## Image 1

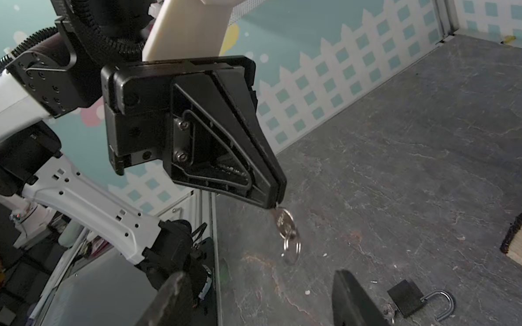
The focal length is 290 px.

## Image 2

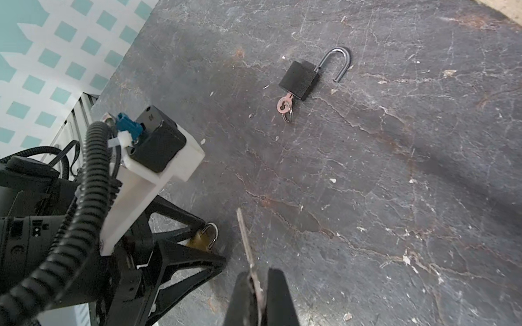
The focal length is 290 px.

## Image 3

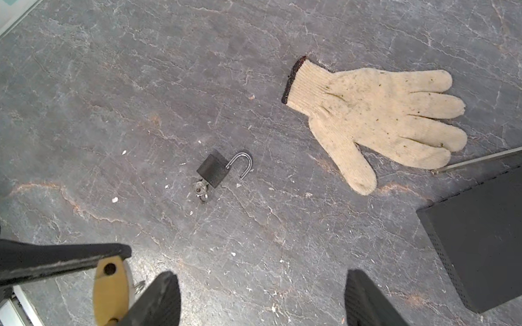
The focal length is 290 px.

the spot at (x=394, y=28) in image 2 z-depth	23.9 centimeters
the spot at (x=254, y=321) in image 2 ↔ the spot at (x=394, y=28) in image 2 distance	24.4 centimeters
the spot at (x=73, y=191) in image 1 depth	44.2 centimeters
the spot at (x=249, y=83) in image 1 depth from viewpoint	22.0 centimeters
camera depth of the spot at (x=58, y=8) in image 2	52.9 centimeters
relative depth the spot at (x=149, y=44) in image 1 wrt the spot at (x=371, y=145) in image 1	-42.3 centimeters
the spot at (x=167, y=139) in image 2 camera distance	19.3 centimeters
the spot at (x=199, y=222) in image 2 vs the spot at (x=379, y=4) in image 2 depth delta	5.3 centimeters
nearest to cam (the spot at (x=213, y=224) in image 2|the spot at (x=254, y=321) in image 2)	the spot at (x=254, y=321) in image 2
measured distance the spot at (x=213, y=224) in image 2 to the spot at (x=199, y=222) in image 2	1.4 centimeters
